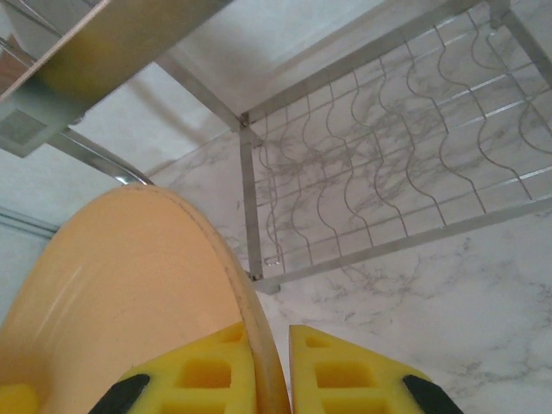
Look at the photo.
- Camera-to-pixel x=333, y=313 range?
- 0.411 meters
- Guess how far pixel x=116, y=343 is from the lens.
- 0.147 meters
- What is the distance between the camera and pixel x=530, y=37?
- 0.353 meters
- quick q: pixel x=283, y=174 under 0.3 meters from the cam? Write 1 for yes and 0 for no.
- 0
- Which one is closer up, pixel x=456, y=90 or pixel x=446, y=347?
- pixel x=446, y=347
- how far between pixel x=530, y=37 and pixel x=446, y=347
- 0.332 meters
- Estimate how far from the lens pixel x=64, y=107 is.
- 0.179 meters
